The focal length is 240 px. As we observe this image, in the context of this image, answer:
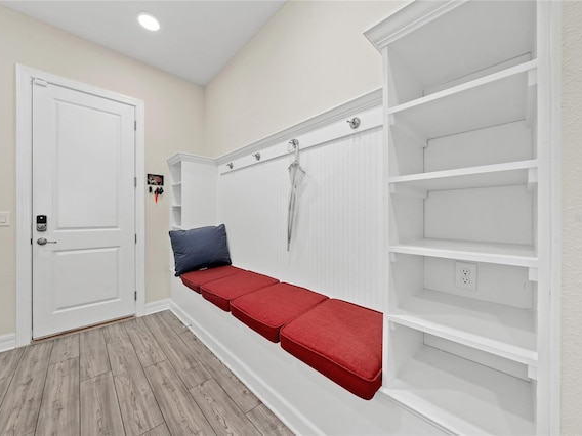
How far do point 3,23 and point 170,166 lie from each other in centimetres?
169

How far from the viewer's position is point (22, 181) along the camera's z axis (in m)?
1.99

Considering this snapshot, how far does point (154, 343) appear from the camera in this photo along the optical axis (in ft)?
6.67

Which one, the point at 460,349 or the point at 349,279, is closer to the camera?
the point at 460,349

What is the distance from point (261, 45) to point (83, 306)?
3.08 meters

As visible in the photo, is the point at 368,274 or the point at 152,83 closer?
the point at 368,274

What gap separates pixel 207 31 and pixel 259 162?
4.56 ft

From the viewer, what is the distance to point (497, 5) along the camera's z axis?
29.0 inches

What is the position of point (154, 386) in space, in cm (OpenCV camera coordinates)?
(-89, 109, 151)

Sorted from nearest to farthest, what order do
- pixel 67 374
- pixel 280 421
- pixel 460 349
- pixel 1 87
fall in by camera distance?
pixel 460 349, pixel 280 421, pixel 67 374, pixel 1 87

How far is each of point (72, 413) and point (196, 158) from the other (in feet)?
7.33

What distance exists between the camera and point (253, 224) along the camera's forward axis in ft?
7.42

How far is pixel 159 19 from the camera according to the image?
2114 millimetres

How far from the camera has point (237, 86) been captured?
2597mm

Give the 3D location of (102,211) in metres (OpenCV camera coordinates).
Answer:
(-1.95, -0.07, 2.40)

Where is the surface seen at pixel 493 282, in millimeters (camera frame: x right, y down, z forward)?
(852, 275, 1032)

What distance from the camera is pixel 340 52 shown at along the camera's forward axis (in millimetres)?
1588

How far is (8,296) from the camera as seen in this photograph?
6.44ft

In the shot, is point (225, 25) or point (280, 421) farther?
point (225, 25)

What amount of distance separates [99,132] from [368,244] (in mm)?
2811

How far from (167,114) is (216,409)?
9.91 ft

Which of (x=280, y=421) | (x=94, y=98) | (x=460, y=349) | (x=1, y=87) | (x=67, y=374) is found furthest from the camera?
(x=94, y=98)

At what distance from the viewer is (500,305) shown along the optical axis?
1.01 metres
